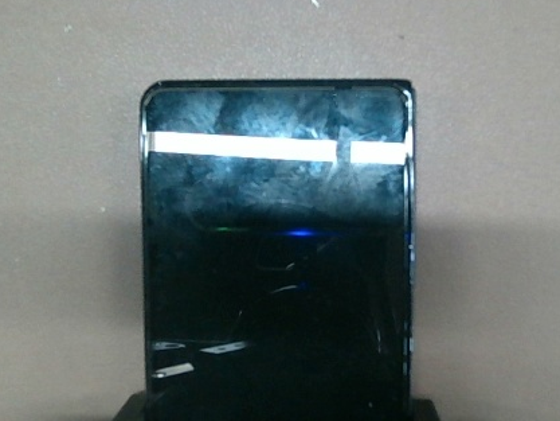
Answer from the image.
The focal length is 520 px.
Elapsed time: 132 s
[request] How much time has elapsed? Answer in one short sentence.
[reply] The elapsed time is 132 s.
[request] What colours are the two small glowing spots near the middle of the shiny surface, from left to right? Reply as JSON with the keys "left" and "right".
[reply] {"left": "green", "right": "blue"}
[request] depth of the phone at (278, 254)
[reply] 131 millimetres
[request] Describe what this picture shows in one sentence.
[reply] A glossy, dark, rectangular object with rounded top corners and bright reflections stands out against a plain greyish-brown background.
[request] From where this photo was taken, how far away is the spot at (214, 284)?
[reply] 133 millimetres
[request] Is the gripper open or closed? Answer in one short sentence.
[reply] It isn't possible to tell, because no gripper jaws can be clearly made out.
